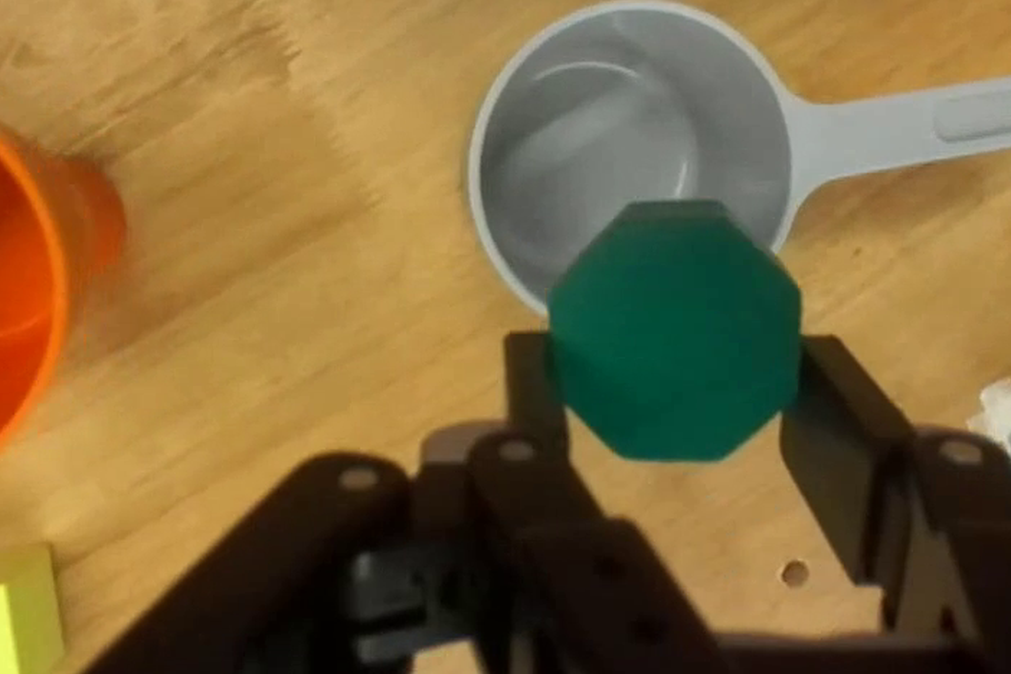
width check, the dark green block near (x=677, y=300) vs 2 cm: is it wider yes
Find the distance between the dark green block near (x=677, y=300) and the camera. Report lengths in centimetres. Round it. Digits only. 15
